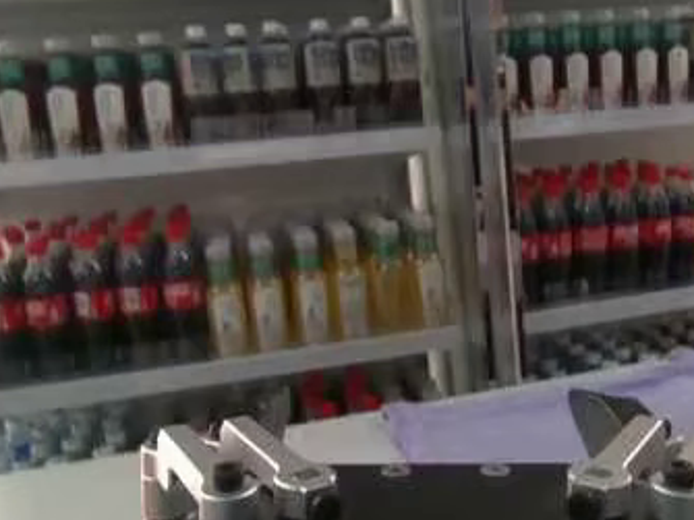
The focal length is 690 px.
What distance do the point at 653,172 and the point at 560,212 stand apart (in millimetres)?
224

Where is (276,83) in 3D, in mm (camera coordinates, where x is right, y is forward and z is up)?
(-120, 1184, 305)

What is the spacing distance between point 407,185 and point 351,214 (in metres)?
0.19

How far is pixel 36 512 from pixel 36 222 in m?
0.87

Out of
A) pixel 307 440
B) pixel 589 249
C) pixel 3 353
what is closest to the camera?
pixel 307 440

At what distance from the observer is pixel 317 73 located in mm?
1190

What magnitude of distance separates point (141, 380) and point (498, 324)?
0.59m

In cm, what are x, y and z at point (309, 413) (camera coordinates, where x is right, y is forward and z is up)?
(-6.4, 124.6, -27.4)

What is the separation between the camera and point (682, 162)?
1.66m

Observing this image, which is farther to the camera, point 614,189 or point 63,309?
point 614,189

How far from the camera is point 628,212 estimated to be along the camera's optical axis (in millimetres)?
1279

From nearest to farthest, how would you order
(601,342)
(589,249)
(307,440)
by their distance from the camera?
1. (307,440)
2. (589,249)
3. (601,342)

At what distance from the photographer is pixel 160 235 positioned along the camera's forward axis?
3.948ft

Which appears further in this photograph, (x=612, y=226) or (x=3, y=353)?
(x=612, y=226)

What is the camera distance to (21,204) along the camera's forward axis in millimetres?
1416

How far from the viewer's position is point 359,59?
120.0cm

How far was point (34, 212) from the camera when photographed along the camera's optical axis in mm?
1419

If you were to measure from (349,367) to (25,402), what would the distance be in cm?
57.7

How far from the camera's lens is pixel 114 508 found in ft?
1.82

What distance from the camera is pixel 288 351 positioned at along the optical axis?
46.46 inches

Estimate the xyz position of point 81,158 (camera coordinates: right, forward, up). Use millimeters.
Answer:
(-418, 1106, 162)

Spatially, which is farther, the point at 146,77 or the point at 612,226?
the point at 612,226

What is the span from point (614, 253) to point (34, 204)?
1.16m
